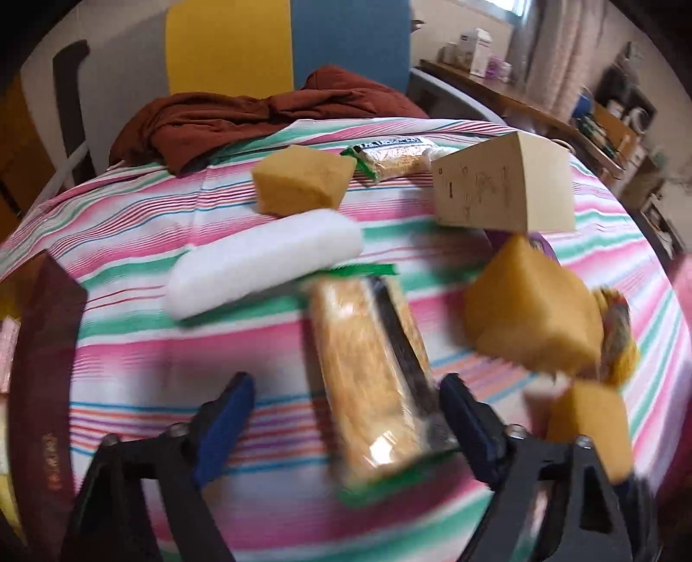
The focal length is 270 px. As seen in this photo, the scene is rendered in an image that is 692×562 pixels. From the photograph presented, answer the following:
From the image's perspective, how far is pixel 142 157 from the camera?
216mm

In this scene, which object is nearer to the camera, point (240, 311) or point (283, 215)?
point (240, 311)

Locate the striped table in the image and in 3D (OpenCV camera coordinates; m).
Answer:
(143, 346), at (-0.114, 0.025, 0.117)

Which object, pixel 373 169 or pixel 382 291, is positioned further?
pixel 373 169

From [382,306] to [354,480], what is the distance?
0.075 metres

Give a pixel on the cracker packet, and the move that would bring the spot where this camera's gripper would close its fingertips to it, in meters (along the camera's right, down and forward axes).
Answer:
(372,372), offset (0.011, -0.007, -0.029)

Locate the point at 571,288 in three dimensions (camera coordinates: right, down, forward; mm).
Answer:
(122, -7, 104)

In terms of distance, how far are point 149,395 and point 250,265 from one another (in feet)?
0.288

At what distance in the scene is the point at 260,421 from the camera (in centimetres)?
10.7

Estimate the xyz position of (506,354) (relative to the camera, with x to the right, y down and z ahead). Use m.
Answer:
(0.086, 0.028, 0.120)

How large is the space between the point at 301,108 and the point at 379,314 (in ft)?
0.845

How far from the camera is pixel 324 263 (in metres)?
0.127

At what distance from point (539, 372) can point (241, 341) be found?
17.0 cm

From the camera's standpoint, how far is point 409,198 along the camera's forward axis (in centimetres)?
20.1

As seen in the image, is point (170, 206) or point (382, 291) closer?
point (382, 291)

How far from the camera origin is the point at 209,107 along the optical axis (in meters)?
0.208

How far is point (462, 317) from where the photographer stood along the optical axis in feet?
0.475

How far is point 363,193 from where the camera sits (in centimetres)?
19.9

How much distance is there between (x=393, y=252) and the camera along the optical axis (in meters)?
0.168
